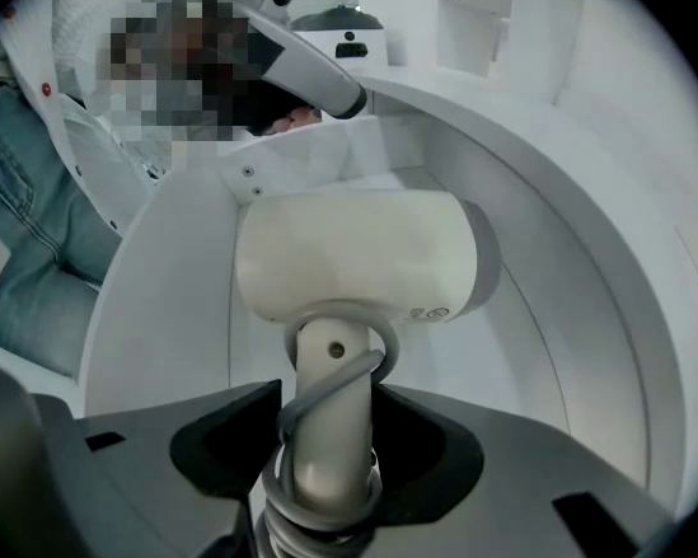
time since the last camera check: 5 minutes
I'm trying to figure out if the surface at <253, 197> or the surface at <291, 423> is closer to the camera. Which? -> The surface at <291, 423>
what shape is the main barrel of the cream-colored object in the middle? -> roughly a cylinder
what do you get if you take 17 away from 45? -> taking 17 away from 45 leaves 28.
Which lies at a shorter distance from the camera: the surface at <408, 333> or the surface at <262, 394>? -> The surface at <262, 394>
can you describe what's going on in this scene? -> a gripper with dark pads is around the handle of a cream hair dryer, which has its grey cord wrapped around it. behind it is a white, curved, tray-like area. at the upper left there's a person in a white top and blue jeans, with part of the view pixelated, and another grey gripper-like device near them.
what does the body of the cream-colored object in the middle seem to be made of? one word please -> plastic
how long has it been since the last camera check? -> 5 minutes
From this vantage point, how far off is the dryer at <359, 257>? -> 3.0 inches
